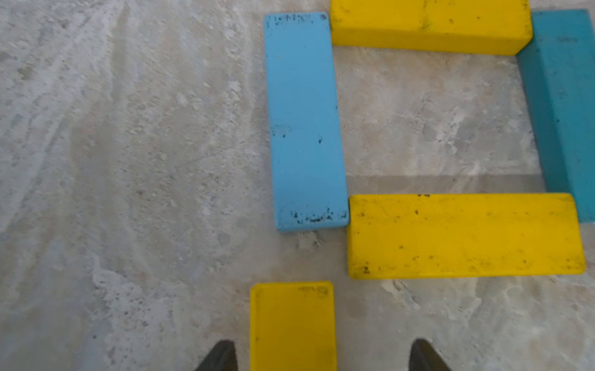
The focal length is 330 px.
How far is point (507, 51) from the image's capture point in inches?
5.72

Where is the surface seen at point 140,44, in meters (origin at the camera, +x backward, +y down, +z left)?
(-0.154, -0.061, 0.071)

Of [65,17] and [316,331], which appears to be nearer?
[316,331]

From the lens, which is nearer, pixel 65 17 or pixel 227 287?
pixel 227 287

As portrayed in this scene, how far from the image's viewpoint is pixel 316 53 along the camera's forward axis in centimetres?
13.6

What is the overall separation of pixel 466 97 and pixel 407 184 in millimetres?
50

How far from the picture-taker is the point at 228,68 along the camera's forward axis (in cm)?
15.1

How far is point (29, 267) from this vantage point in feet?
0.456

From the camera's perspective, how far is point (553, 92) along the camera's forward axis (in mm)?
131

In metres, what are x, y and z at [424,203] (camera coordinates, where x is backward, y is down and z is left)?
(-0.125, 0.006, -0.050)

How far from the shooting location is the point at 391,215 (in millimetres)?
124

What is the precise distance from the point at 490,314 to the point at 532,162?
66 millimetres

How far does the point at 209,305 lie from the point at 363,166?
0.082m

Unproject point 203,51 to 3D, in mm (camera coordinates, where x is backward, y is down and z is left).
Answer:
(-152, -58, 43)

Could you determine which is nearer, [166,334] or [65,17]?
[166,334]

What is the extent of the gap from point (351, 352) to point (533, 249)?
3.13 inches

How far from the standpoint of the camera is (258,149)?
145 millimetres

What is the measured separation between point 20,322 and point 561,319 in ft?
0.699

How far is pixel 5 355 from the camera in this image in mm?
134

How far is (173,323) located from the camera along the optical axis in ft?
0.440

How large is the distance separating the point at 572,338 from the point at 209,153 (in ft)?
0.549
